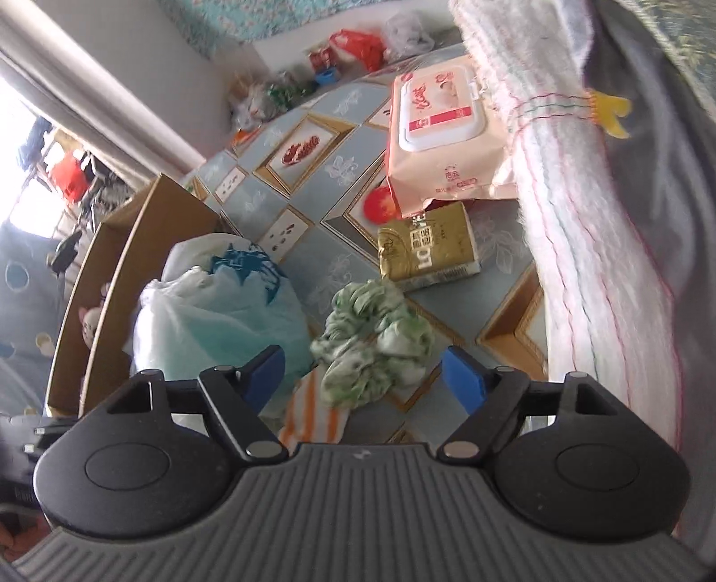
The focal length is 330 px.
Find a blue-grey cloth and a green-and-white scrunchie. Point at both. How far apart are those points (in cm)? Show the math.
Blue-grey cloth: at (340, 264), depth: about 31.1 cm
Green-and-white scrunchie: at (372, 340), depth: about 22.3 cm
Gap in the image plane: about 6.0 cm
Depth gap = 31.1 - 22.3 = 8.8 cm
Total distance = sqrt(gap in the image plane^2 + depth gap^2) = sqrt(6.0^2 + 8.8^2) = 10.7 cm
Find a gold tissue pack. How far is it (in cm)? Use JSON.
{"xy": [425, 246], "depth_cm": 24.3}
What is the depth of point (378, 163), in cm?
34.8
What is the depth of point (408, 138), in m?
0.268
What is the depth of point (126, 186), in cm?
157.6
